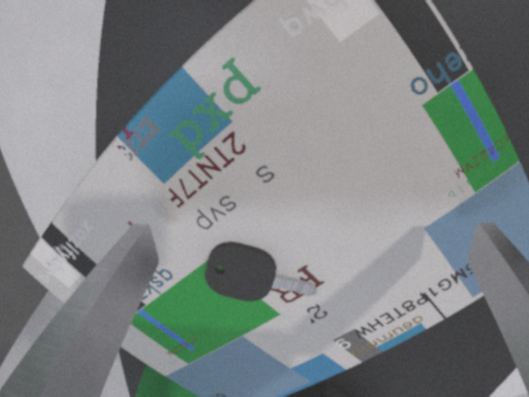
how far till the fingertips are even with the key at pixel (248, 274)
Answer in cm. 1.9 cm
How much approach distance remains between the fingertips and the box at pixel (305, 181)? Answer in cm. 2.2 cm
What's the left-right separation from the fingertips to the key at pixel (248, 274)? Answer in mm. left by 26 mm
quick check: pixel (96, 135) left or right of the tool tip left
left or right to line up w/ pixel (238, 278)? left
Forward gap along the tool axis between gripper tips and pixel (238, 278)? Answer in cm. 1.8 cm
